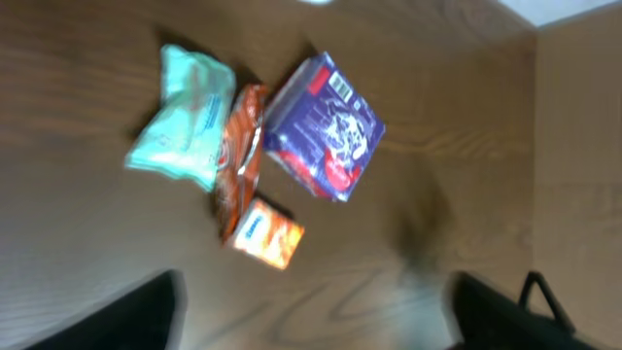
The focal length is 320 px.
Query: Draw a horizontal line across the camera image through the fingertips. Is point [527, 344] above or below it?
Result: below
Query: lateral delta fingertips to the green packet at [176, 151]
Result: 0.119 meters to the left
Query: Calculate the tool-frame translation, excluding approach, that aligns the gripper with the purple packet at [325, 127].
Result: 0.013 meters to the right and 0.031 meters down
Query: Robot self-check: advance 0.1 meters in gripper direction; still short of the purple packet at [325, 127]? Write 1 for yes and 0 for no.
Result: 1
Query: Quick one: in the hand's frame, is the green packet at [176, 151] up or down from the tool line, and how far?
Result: 0.030 meters down
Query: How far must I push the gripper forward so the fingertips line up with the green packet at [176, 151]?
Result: 0.186 meters
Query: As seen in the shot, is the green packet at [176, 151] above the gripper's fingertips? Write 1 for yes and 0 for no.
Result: 1
